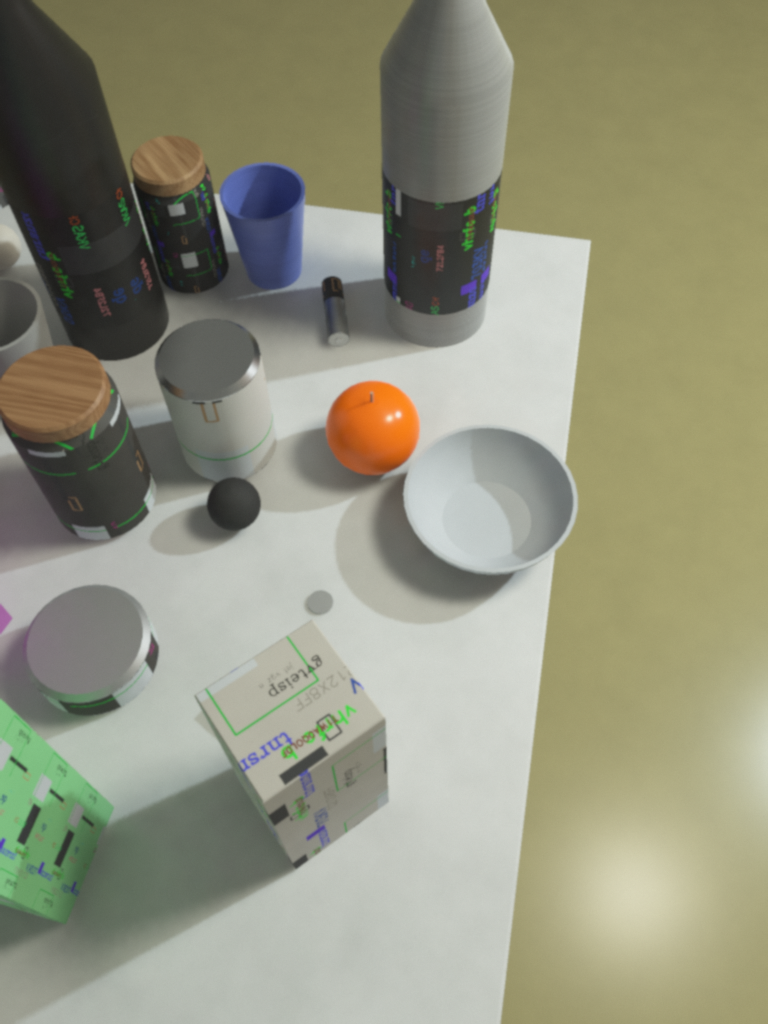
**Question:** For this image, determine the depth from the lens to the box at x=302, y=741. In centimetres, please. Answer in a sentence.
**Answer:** The image puts the box at x=302, y=741 at a depth of 46.2 cm.

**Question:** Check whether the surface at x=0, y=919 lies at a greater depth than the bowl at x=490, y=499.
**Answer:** No

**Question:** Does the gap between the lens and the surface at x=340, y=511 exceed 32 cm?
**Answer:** Yes

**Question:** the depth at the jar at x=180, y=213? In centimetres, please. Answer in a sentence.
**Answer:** Along the camera's viewing axis, the jar at x=180, y=213 is 75.6 cm out.

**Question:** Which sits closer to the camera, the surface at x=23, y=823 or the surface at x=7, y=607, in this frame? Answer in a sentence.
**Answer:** For the surface at x=23, y=823 versus the surface at x=7, y=607, closer to the camera is the surface at x=23, y=823.

